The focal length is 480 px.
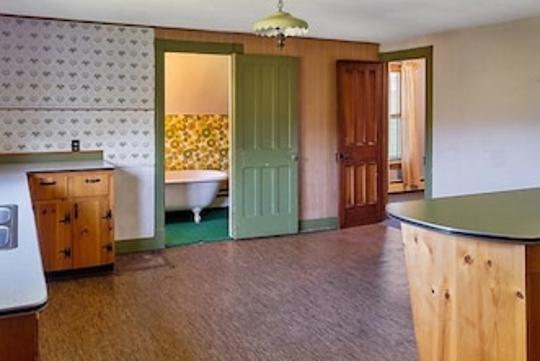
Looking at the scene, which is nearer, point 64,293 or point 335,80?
point 64,293

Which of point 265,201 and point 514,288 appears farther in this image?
point 265,201

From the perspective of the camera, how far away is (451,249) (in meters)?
1.86

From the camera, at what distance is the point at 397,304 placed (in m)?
3.71

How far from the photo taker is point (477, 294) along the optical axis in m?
1.80

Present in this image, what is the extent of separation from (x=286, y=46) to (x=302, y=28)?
85.7 inches

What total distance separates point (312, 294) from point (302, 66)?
2.77 m

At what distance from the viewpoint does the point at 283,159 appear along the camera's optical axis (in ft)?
17.9

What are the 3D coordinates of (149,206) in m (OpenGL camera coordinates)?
(-1.23, -0.25, -4.85)

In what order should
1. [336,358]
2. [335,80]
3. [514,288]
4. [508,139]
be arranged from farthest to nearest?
1. [335,80]
2. [508,139]
3. [336,358]
4. [514,288]

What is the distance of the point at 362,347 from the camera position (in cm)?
305

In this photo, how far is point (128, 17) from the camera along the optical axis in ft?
13.7

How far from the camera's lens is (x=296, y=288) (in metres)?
3.95

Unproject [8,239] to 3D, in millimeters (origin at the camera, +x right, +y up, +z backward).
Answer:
(-1065, -234, -1918)

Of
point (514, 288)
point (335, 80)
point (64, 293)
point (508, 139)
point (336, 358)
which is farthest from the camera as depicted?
point (335, 80)

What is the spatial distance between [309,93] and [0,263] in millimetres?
4469

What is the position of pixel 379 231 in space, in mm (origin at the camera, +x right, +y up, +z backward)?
(1230, -546, -5814)

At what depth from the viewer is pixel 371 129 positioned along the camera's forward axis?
5999 millimetres

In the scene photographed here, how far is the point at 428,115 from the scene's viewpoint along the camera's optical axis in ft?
17.9

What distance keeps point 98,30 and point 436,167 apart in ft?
12.6

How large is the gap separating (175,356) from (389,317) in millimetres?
1476

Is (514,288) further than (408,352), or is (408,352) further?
(408,352)

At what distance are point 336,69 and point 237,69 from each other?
1.31 m
